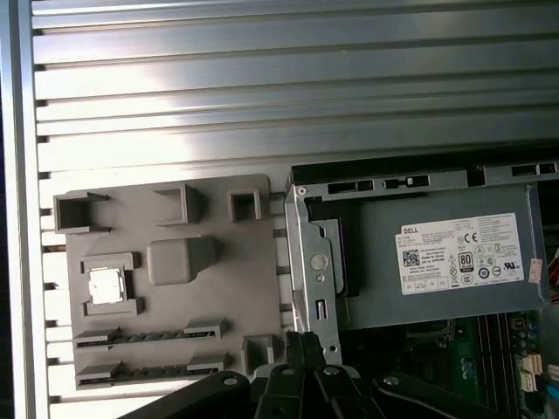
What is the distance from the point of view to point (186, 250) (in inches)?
8.85

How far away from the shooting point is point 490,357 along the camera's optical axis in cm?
34.6

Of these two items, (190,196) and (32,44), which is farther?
(32,44)

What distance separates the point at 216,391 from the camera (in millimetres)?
96

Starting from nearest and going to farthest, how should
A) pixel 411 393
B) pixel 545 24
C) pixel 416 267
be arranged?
pixel 411 393, pixel 416 267, pixel 545 24

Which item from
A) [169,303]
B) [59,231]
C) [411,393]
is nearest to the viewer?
[411,393]

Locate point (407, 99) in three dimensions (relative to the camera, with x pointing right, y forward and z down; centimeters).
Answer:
(14.1, 37.9, -12.7)

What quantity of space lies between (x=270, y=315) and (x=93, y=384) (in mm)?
183

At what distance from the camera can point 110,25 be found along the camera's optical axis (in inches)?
14.89

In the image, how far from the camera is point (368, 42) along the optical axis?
0.381 metres

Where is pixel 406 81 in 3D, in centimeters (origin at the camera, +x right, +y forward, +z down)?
(14.0, 37.9, -14.7)

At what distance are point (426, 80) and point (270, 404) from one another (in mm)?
389

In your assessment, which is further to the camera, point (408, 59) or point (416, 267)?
point (408, 59)

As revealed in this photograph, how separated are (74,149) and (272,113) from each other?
0.219 metres

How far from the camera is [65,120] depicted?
37.5 cm

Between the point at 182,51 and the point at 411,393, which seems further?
the point at 182,51

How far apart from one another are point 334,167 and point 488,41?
316mm

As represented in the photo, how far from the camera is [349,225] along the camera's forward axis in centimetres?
20.3

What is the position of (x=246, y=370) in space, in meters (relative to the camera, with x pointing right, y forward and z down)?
(-0.031, 0.327, 0.149)

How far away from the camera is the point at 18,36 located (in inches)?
14.85

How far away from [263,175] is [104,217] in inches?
6.83

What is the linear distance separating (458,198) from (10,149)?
1.431 ft

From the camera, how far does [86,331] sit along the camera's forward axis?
1.165 ft
